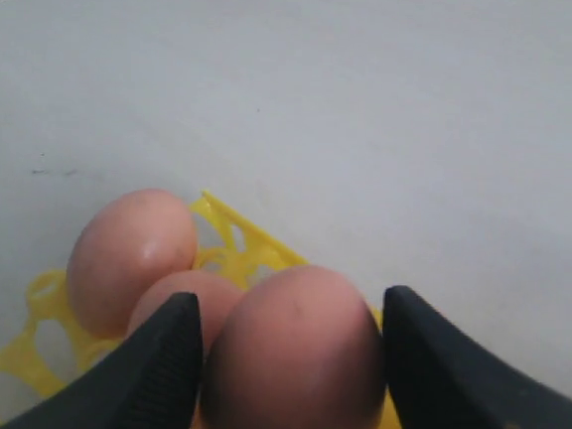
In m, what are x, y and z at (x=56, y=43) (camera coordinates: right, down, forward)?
(-0.217, -0.162, 0.458)

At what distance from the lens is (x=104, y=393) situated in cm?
7.7

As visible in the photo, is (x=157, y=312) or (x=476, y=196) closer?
(x=157, y=312)

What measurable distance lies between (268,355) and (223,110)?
0.250 metres

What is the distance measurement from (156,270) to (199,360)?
2.47 inches

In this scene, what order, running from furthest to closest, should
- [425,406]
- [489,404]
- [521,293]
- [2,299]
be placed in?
1. [2,299]
2. [521,293]
3. [425,406]
4. [489,404]

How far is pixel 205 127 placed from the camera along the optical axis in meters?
0.319

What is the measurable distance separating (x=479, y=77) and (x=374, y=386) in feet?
0.776

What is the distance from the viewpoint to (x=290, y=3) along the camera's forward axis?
40.4cm

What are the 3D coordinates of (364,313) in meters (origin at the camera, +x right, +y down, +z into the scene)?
(0.018, 0.022, 0.113)

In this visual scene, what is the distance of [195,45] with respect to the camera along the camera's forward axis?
1.294 feet

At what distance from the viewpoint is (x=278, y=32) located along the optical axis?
0.378m

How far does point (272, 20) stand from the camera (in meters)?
0.392

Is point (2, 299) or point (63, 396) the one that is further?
point (2, 299)

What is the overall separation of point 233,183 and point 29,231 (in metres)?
0.125

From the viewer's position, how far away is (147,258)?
0.172 meters

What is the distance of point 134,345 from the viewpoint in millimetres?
92

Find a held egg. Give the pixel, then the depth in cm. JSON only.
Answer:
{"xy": [296, 367], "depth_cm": 9.8}
